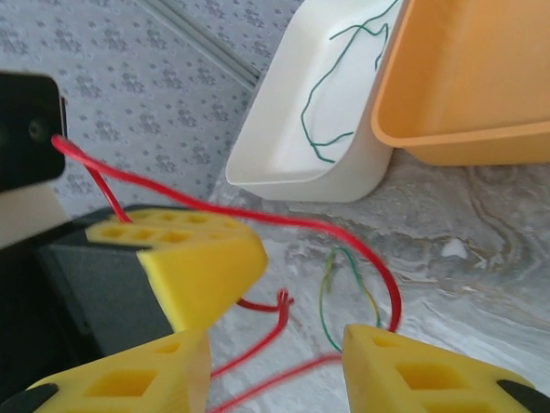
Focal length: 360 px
Depth order question: does the spot at pixel x=186, y=111 come after the spot at pixel x=524, y=265 going away from the camera?
Yes.
What's the depth of the spot at pixel x=144, y=106 in this frame in m? Roughly is fine. Digits only.
0.75
Estimate how far from the lens the spot at pixel x=396, y=119 is. Measure in m. Roughly is fine. Digits only.
0.37
Which one is more in the foreground, the spot at pixel x=533, y=249 or the spot at pixel x=355, y=165?
spot at pixel x=533, y=249
Distance from the spot at pixel x=533, y=249 to the spot at pixel x=355, y=165 in m? Roughly is fine. Digits only.
0.17
Is the camera more than 0.54 m away from the spot at pixel x=349, y=186?
No.
